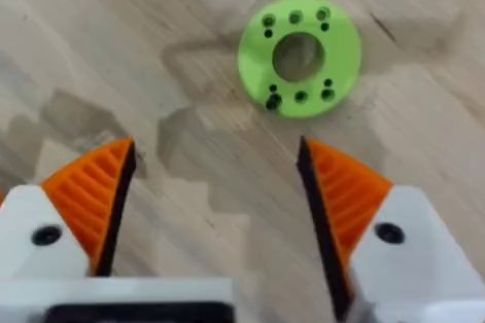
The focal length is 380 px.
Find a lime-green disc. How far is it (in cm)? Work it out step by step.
Location: (299, 14)
Endpoints: (238, 56), (360, 56)
Span in the image = 360 - 238 = 122 px
Physical span: about 8.8 cm
Depth = focal length * physical span / span in the image = 380 * 8.8 / 122 = 27.4 cm
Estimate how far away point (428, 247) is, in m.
0.105
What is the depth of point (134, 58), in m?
0.309
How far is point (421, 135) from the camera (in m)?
0.295
